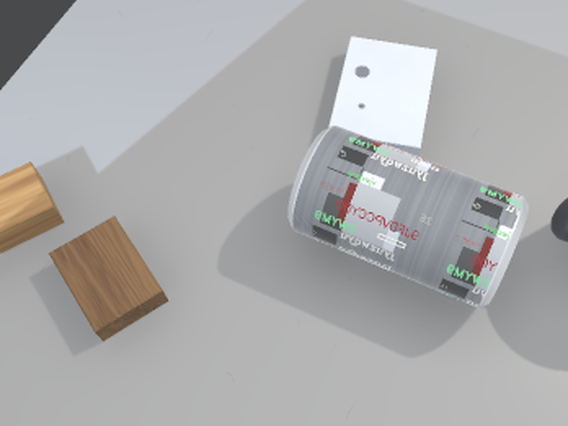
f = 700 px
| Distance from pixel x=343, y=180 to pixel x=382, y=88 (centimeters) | 11.3 |
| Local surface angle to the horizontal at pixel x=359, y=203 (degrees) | 34 |
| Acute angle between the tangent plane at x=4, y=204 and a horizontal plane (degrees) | 0 |
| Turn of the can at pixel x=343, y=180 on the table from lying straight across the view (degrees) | 26 |
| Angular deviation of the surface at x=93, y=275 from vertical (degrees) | 90 |
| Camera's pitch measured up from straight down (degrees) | 28 |
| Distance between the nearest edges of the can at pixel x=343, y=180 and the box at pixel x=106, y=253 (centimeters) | 8.1 |
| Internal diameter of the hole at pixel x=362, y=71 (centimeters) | 1.0 |
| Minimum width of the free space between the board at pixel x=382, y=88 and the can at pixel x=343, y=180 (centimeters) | 1.6 |
